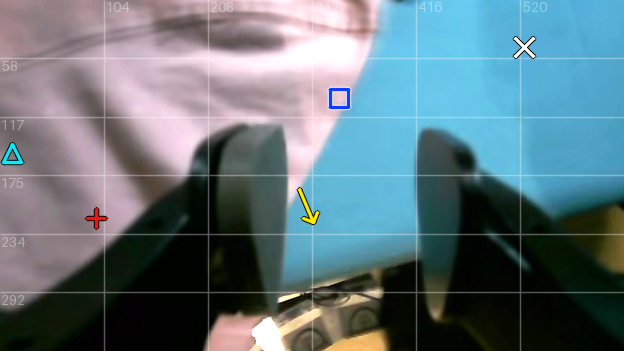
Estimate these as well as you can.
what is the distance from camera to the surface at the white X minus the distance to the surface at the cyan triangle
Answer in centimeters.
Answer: 5.2 centimeters
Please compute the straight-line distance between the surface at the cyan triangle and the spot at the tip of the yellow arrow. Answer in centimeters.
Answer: 13.5 centimeters
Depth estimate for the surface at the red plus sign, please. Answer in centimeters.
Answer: 20.3 centimeters
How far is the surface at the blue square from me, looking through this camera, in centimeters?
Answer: 22.8 centimeters
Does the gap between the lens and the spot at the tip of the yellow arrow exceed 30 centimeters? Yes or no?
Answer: no
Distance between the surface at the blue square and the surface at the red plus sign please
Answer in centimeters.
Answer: 12.7 centimeters
